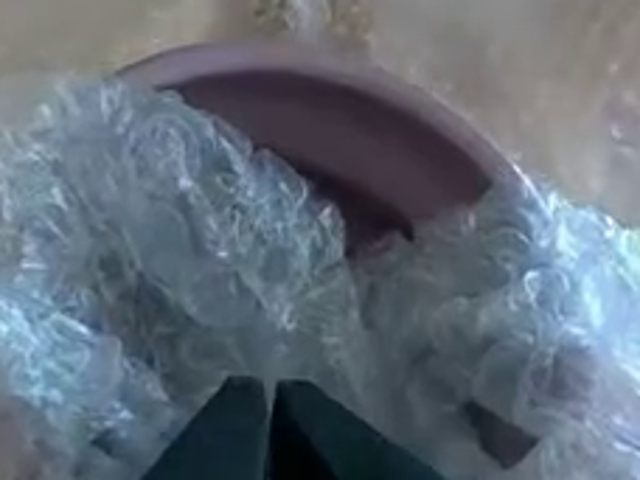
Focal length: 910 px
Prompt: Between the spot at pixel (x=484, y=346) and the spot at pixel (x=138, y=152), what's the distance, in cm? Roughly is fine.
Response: 5 cm.

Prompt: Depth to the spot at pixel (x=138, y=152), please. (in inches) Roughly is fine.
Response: 5 in.

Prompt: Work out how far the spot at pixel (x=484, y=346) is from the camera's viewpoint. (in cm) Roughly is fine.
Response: 12 cm.

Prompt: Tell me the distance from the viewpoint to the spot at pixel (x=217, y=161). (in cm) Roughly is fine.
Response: 13 cm.

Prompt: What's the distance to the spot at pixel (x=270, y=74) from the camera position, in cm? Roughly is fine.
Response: 14 cm.

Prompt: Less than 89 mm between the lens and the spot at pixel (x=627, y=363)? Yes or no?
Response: No.

